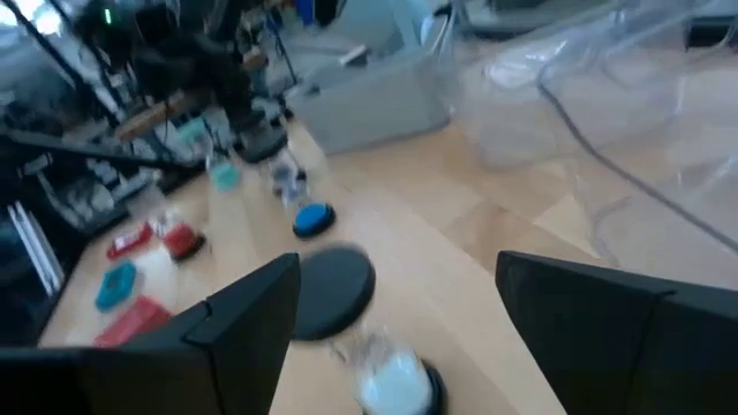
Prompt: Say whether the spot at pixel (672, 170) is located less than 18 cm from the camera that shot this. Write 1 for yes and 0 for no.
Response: 0

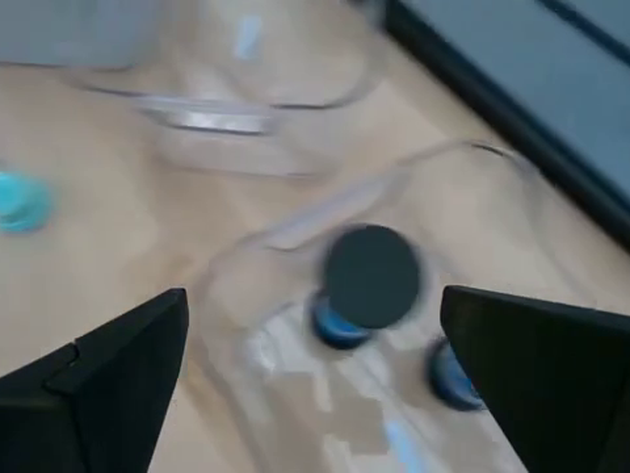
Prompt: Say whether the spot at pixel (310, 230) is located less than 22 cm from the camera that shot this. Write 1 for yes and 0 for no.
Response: 0

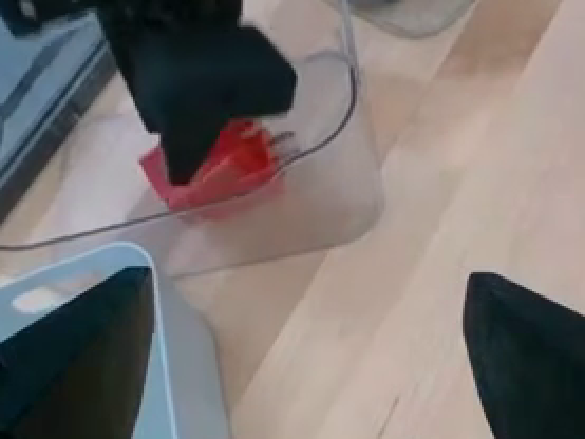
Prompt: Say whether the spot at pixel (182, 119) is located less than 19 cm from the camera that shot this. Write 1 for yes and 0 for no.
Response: 0

